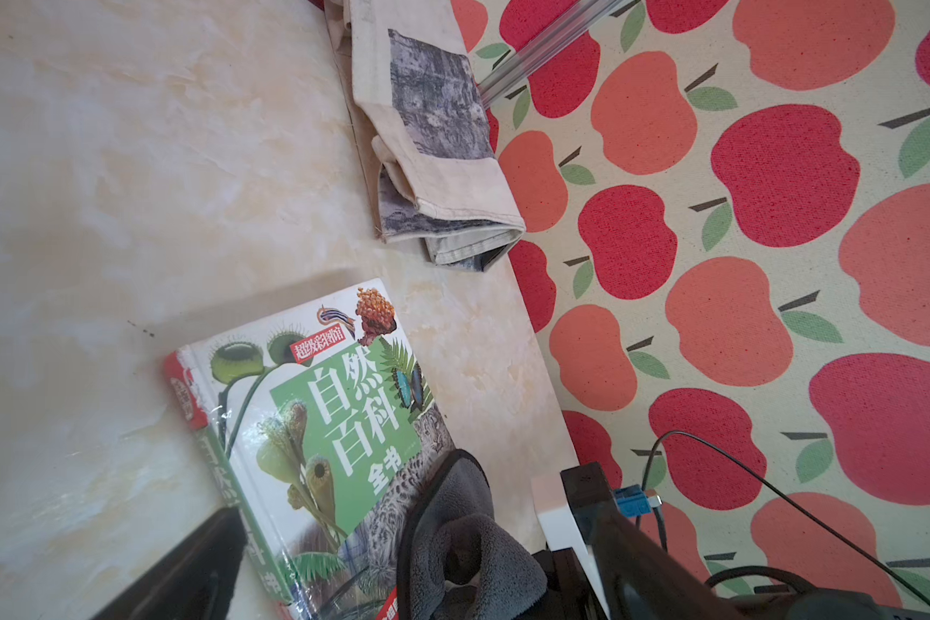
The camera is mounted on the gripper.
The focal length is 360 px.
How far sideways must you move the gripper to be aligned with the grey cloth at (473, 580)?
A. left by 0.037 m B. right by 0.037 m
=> B
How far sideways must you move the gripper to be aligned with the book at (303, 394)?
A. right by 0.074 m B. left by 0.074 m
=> B
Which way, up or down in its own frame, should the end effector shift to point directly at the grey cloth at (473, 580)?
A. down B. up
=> A
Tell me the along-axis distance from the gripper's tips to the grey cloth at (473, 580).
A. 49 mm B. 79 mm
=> B
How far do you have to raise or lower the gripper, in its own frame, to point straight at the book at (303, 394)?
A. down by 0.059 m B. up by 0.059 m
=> A
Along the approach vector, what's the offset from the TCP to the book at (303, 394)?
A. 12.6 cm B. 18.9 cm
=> A
